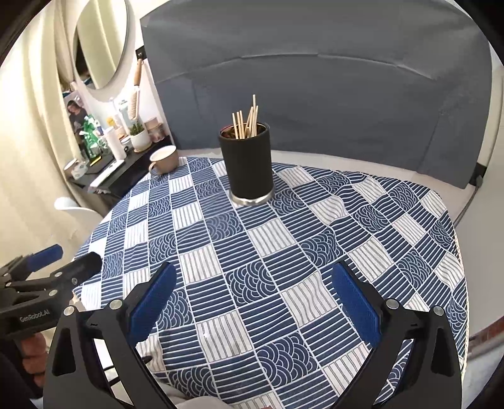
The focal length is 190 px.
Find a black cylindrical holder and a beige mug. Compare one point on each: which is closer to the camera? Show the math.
Black cylindrical holder: at (247, 158), depth ≈ 37.6 cm
Beige mug: at (165, 158), depth ≈ 57.3 cm
Depths: 37.6 < 57.3
Closer to the camera: black cylindrical holder
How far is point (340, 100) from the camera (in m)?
0.417
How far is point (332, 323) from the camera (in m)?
0.240
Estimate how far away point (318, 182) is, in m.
0.482
